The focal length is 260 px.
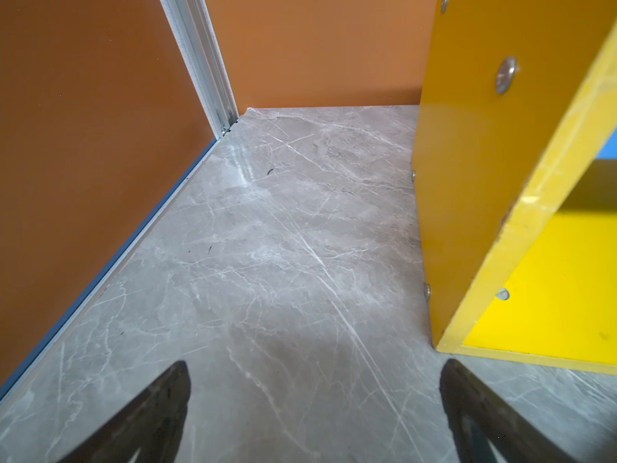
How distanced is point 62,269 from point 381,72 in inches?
17.18

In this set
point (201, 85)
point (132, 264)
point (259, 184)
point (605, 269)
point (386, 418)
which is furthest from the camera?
point (201, 85)

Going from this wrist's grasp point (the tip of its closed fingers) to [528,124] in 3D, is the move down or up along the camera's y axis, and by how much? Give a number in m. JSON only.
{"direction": "up", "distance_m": 0.078}

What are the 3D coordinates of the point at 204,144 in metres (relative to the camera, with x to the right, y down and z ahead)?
(-0.173, -0.137, 0.439)

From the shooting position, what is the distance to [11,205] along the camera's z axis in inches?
8.27

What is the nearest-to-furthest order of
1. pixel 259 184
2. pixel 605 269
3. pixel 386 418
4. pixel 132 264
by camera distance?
1. pixel 386 418
2. pixel 605 269
3. pixel 132 264
4. pixel 259 184

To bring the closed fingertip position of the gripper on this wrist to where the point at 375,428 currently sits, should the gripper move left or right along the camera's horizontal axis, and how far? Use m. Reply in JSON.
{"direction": "right", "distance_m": 0.035}

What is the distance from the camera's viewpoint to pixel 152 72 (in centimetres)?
33.3

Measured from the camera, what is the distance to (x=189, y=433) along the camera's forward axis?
155 millimetres

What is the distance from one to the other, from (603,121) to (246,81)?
1.527 ft

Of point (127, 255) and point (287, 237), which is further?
point (127, 255)

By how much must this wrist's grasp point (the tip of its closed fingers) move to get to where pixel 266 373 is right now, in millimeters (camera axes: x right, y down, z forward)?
(-29, 36, 75)

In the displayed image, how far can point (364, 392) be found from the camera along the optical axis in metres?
0.155

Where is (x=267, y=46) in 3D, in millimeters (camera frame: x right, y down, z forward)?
(-61, -262, 389)

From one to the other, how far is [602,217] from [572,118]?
0.698ft

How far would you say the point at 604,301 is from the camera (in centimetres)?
15.5

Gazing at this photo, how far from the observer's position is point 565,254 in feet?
0.583

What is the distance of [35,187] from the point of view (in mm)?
225

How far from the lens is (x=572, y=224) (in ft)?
0.631

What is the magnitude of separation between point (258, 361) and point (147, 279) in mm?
132

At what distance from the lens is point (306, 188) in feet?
0.937

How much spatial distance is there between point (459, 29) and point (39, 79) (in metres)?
0.326

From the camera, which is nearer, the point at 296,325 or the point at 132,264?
the point at 296,325

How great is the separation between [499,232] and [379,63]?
366 millimetres

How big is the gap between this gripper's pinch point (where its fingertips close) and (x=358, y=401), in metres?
0.077

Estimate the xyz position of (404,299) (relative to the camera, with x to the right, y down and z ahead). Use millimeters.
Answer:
(70, 46, 188)
